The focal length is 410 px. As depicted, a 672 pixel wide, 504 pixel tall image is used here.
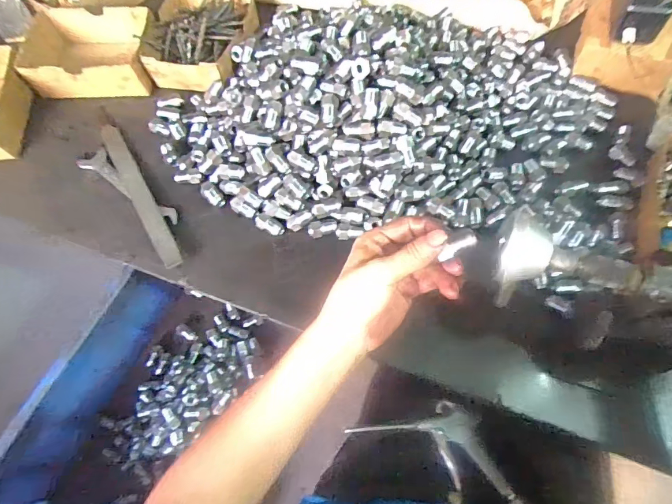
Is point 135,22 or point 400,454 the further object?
point 135,22

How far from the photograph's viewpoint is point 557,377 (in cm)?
41.5

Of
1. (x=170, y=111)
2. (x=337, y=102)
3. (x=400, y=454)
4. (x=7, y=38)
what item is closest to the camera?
(x=337, y=102)

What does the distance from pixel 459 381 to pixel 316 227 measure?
9.37 inches

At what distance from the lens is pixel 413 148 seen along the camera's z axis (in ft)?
1.532

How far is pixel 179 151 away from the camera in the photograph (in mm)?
578

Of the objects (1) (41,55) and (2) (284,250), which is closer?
(2) (284,250)

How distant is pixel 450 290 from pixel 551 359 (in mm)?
195

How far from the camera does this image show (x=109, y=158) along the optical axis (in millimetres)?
581

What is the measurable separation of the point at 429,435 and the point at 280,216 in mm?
339

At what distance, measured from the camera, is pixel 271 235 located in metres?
0.508

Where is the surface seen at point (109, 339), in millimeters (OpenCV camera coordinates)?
(-332, 130, 619)

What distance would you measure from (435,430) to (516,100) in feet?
1.471

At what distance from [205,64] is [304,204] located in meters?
0.259

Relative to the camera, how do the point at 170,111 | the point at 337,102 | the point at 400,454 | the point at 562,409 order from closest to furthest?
1. the point at 562,409
2. the point at 337,102
3. the point at 400,454
4. the point at 170,111

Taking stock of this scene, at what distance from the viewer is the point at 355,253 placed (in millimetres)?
334

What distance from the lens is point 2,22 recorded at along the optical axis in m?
0.659

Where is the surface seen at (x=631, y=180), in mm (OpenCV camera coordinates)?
(360, -87, 485)

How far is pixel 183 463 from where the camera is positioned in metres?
0.316

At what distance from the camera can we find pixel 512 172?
509mm

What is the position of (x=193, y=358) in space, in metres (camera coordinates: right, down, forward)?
(-0.230, 0.174, 0.675)

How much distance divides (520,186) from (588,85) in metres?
0.195

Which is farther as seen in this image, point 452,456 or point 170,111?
point 170,111
